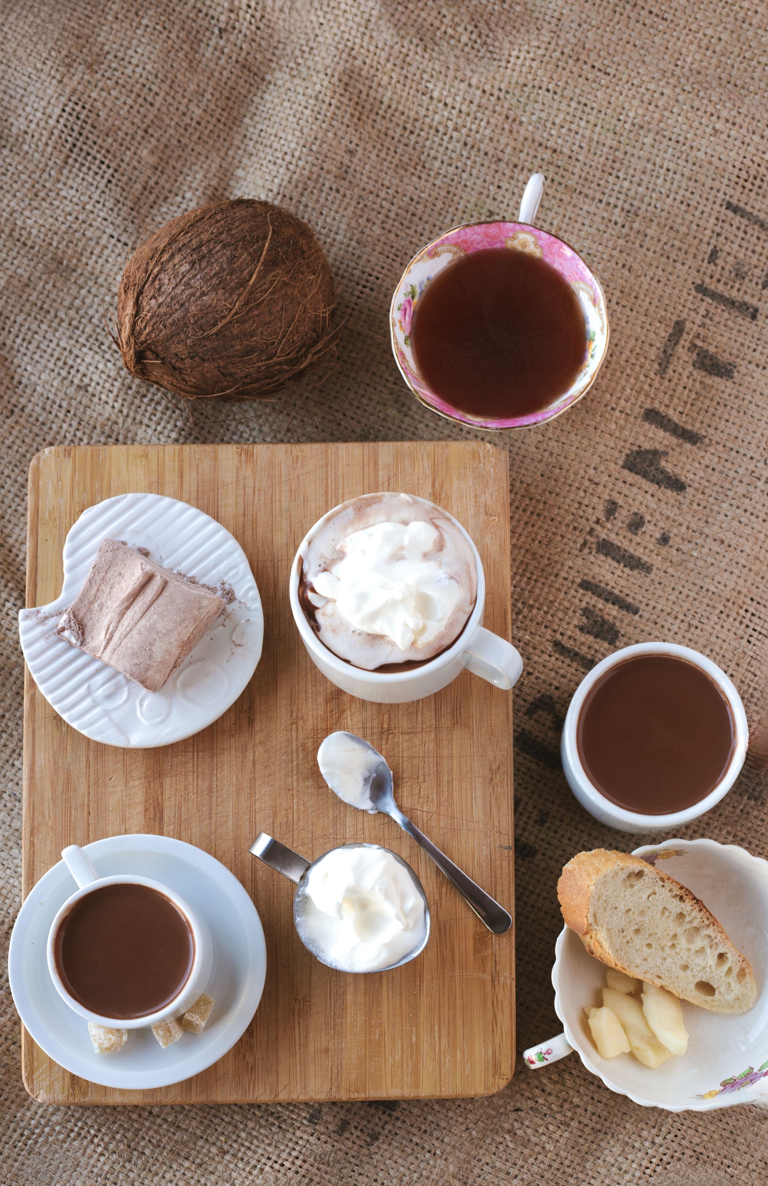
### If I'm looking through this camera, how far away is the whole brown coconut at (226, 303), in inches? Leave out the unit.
25.2

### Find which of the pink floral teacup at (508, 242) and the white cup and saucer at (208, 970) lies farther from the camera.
pink floral teacup

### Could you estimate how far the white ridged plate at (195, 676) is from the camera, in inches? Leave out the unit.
23.6

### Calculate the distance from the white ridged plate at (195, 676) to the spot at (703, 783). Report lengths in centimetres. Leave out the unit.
26.4

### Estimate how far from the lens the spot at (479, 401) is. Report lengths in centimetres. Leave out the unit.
66.8

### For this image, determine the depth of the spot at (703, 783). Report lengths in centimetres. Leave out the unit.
66.8

